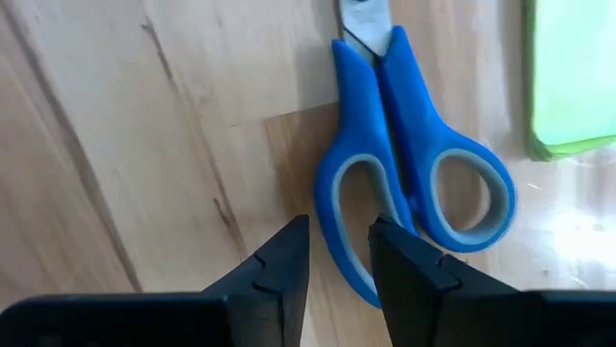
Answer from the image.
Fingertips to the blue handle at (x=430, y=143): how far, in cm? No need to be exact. 4
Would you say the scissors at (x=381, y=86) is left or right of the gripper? right
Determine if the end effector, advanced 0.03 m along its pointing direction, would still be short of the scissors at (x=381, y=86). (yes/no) No.
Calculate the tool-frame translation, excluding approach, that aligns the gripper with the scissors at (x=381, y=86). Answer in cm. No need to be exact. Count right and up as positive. 1, 5
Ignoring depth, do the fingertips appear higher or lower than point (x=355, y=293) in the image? Higher.
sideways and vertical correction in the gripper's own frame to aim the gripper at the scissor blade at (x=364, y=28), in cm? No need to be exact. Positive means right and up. 1, 6
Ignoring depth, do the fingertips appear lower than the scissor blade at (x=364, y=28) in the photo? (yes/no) Yes.
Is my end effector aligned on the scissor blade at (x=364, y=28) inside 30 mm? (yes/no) No.
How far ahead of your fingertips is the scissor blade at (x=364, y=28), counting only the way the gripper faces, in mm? 16
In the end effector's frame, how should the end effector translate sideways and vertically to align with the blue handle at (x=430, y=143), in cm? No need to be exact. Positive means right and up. 3, 3
